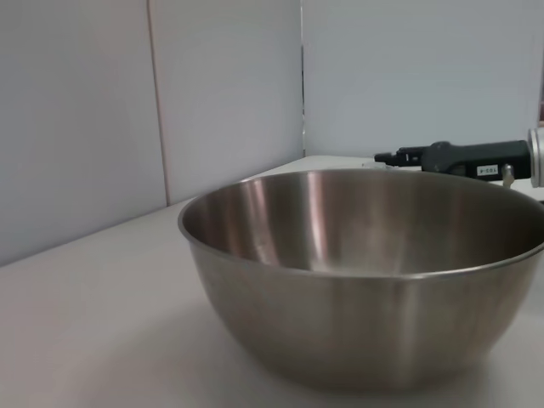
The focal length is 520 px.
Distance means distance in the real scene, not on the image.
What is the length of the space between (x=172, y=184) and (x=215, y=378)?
0.418 meters

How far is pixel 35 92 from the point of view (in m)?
0.515

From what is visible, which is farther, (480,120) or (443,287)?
(480,120)

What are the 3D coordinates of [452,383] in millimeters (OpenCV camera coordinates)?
(105, 100, 294)

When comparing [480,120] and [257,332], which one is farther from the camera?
[480,120]

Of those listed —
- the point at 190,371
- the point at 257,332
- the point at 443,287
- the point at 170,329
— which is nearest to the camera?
the point at 443,287

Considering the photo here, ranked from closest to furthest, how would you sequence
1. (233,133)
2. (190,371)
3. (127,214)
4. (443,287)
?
(443,287), (190,371), (127,214), (233,133)

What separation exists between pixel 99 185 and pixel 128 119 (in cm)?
8.8

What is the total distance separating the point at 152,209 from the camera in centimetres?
66.6

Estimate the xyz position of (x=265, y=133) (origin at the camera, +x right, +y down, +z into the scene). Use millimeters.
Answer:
(-1, -125, 880)

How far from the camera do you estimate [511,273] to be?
0.777ft

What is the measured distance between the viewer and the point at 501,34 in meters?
0.771

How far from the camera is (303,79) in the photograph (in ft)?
3.188

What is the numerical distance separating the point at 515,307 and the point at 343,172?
0.657 ft

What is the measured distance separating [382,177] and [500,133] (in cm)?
47.4

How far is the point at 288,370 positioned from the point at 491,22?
0.694 metres

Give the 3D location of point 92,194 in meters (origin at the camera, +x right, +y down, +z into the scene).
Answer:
(-0.195, -0.013, 0.584)

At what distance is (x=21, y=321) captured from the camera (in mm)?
391

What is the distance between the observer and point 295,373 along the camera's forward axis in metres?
0.276

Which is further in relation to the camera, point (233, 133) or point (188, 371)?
point (233, 133)

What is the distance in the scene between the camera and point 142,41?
2.044 ft

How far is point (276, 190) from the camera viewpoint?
0.421 meters

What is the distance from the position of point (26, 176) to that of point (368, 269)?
343 mm
